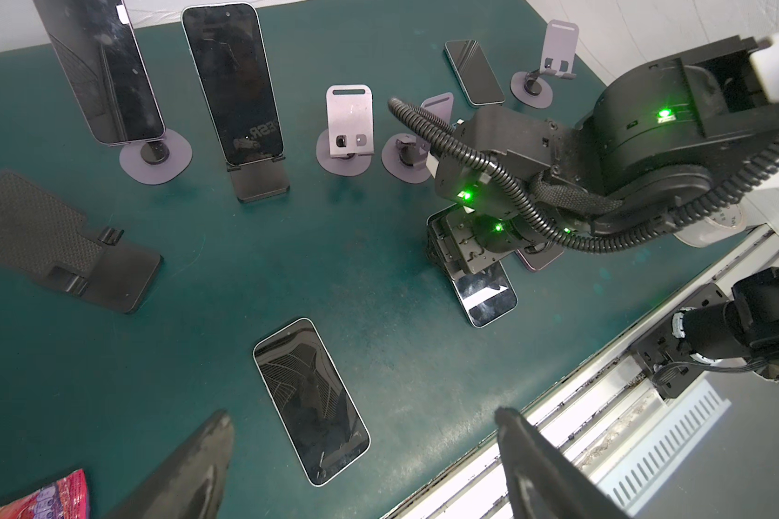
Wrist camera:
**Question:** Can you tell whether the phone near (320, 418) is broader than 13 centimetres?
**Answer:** no

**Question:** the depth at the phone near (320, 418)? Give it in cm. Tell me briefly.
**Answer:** The phone near (320, 418) sits 33.1 centimetres from the camera.

